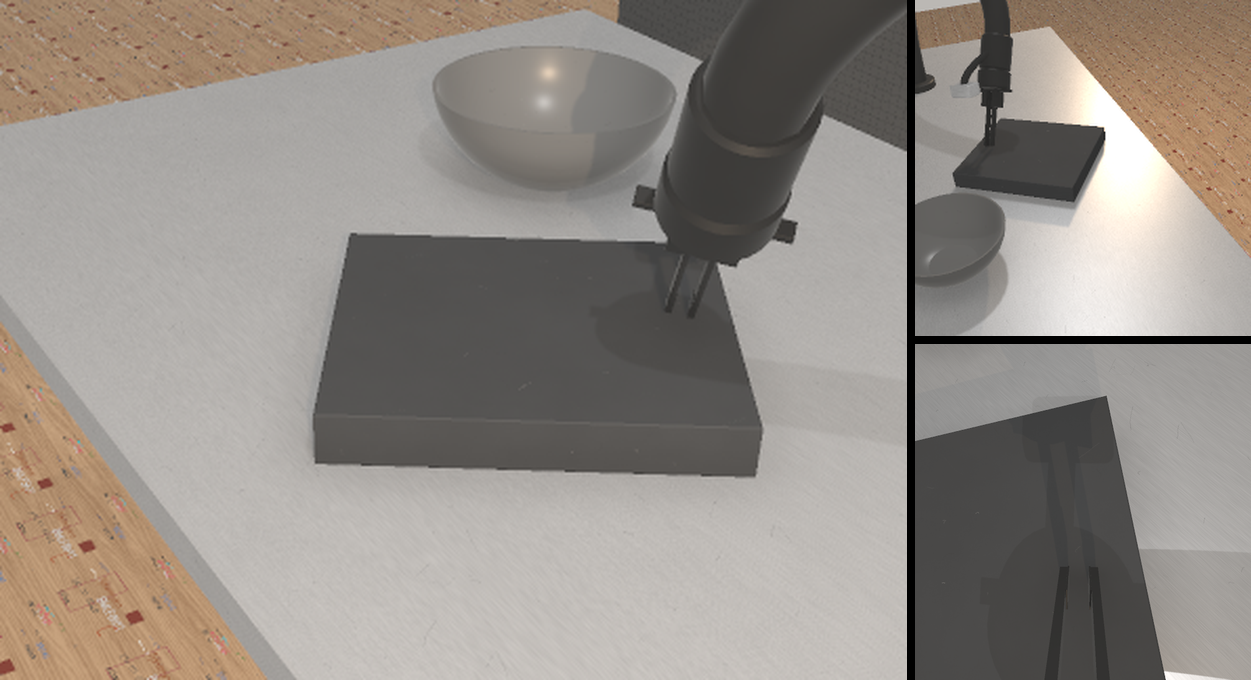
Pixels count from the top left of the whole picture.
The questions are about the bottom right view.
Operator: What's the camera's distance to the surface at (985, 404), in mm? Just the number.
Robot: 175
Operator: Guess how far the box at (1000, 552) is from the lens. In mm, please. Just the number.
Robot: 121
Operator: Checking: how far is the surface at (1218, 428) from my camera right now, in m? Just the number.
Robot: 0.150
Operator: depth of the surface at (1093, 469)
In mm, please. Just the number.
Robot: 122
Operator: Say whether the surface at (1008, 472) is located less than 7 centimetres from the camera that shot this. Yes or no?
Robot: No
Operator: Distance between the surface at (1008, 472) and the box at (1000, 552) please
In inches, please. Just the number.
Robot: 1.8
